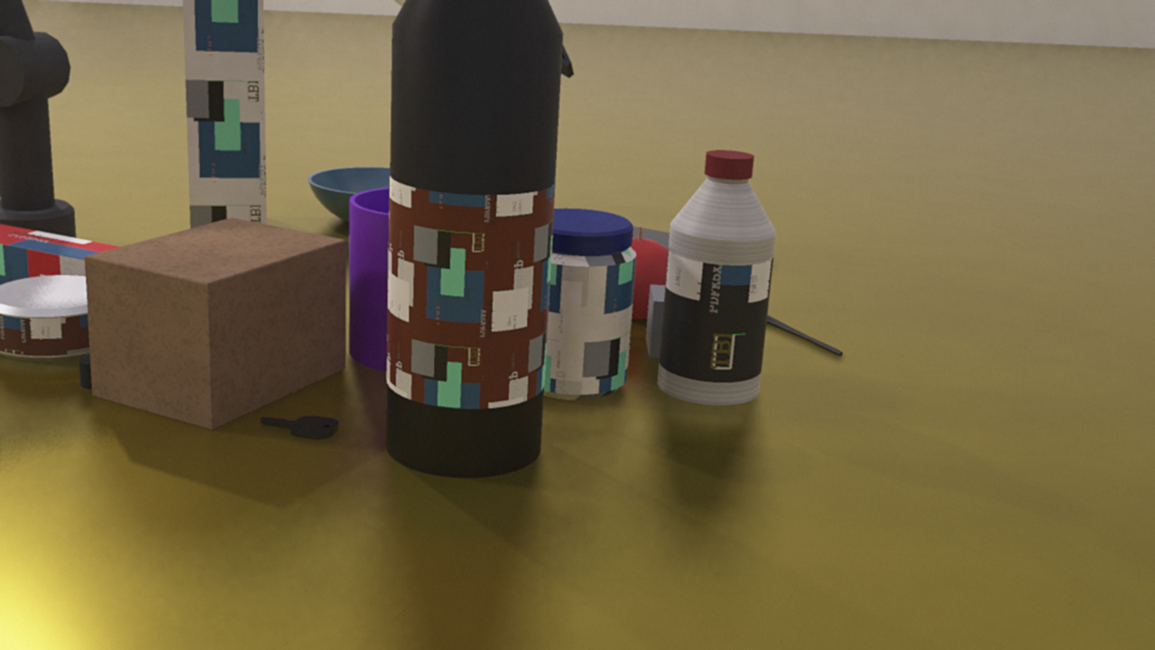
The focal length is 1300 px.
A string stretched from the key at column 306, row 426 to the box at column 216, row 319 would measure 7.9cm.
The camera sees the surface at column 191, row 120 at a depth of 112.3cm.
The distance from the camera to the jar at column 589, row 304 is 79.6cm.
